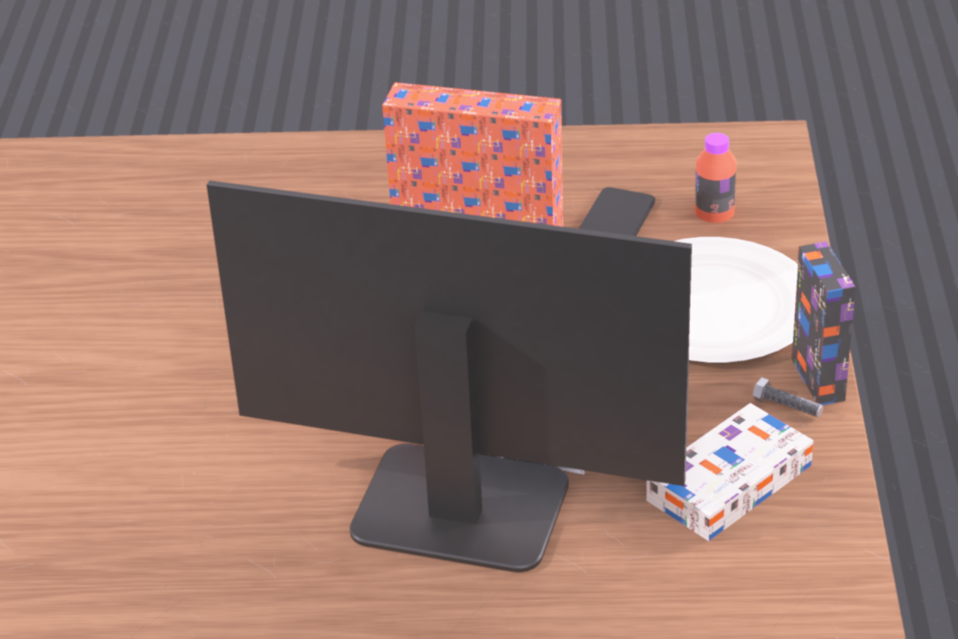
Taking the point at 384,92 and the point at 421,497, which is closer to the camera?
the point at 421,497

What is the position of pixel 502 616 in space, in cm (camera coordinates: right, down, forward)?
(2.5, 31.5, 223.0)

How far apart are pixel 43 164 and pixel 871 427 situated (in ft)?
4.695

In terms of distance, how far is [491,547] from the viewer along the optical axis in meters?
2.299

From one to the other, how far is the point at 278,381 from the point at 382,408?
0.120 m

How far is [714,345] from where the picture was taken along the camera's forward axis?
2.566 metres

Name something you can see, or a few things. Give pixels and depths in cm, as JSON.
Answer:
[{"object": "monitor", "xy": [458, 358], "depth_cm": 218.7}]

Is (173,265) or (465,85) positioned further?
(465,85)

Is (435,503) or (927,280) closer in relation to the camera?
(435,503)

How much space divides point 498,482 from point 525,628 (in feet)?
0.719

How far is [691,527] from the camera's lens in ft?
7.609

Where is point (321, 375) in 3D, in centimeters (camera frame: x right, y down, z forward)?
(-17.2, 6.1, 229.4)

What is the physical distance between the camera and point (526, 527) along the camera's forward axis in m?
2.322

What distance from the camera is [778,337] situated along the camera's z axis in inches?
101.08

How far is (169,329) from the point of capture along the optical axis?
8.685 ft

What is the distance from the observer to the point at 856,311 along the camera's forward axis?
3.746 meters

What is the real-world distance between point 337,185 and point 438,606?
82.3 cm

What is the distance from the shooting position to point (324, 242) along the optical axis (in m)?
2.178
